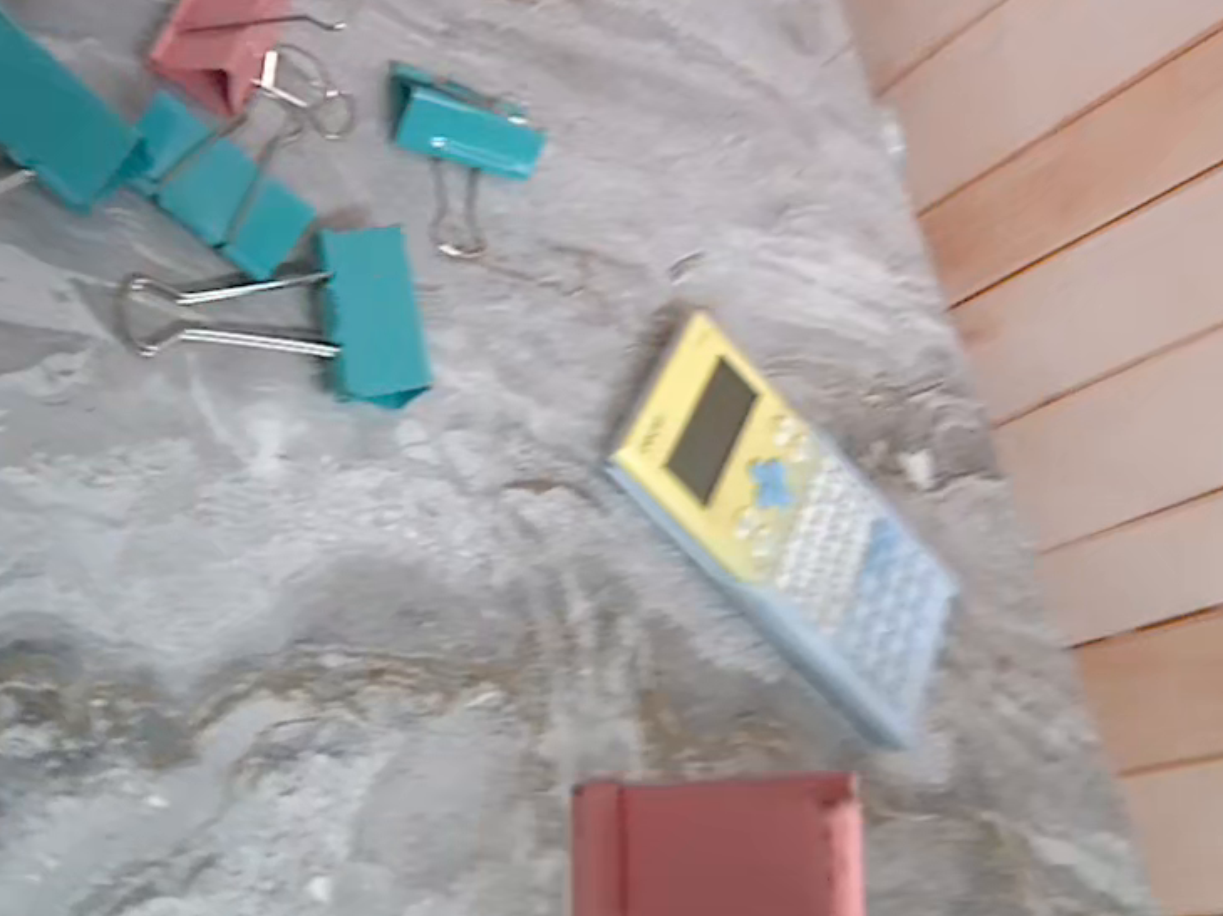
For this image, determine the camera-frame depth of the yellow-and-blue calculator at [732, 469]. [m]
0.413 meters, roughly.
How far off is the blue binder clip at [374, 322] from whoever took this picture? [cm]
The blue binder clip at [374, 322] sits about 33.1 centimeters away.
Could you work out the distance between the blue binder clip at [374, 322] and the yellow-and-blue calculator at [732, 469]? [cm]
They're about 14.2 centimeters apart.
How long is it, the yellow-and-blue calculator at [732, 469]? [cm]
Estimated 16.3 centimeters.
